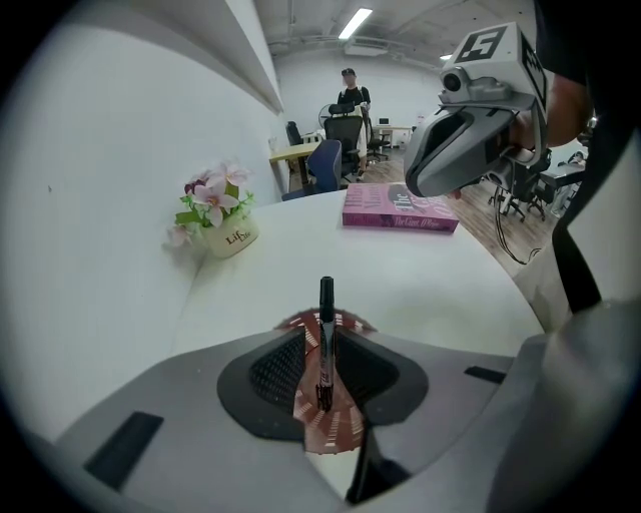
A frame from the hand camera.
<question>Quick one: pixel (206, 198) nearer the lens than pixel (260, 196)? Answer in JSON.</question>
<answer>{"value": true}</answer>
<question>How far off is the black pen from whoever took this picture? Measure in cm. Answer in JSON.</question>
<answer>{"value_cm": 10.2}</answer>
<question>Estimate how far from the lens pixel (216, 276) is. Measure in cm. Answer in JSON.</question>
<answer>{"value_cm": 26.8}</answer>
